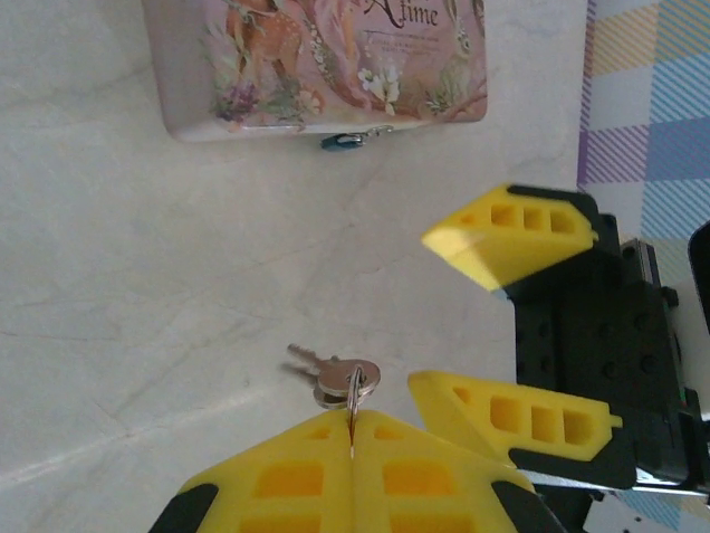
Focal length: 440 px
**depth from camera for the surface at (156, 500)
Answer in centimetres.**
30.4

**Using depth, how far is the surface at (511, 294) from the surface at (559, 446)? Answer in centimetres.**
8.7

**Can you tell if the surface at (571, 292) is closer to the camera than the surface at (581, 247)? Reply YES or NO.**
NO

